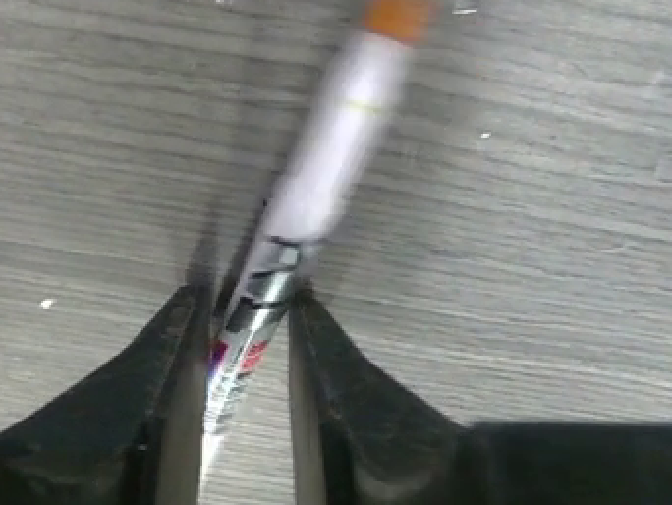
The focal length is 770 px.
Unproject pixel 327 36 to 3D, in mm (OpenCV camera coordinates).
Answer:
(-1, -33, 116)

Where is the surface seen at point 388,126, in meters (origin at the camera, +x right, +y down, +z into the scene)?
(0.008, -0.020, 0.126)

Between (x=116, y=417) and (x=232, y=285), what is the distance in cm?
6.4

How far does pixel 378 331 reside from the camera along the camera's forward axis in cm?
15.5

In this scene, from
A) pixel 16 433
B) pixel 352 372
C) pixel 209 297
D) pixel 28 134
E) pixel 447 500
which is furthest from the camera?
pixel 209 297

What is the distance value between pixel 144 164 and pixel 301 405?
0.048 metres

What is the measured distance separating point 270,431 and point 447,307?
0.052 meters

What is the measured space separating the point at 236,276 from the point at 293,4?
5.4cm

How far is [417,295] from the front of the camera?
15.0cm

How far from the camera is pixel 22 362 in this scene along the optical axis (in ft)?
0.519

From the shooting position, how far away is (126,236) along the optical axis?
138 mm

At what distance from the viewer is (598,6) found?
0.115m

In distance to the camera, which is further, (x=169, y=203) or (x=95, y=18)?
(x=169, y=203)

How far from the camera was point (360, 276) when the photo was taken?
0.479 feet

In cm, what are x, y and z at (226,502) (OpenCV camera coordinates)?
(-2.7, 6.2, 19.2)

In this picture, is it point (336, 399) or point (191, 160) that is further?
point (191, 160)

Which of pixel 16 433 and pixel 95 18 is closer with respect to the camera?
pixel 16 433

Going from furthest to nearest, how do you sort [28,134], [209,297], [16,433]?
1. [209,297]
2. [28,134]
3. [16,433]

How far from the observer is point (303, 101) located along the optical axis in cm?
12.2

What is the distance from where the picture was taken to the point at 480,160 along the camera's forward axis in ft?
0.429

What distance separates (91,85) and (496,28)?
0.207ft

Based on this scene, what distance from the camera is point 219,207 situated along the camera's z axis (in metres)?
0.135

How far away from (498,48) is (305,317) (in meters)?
0.052
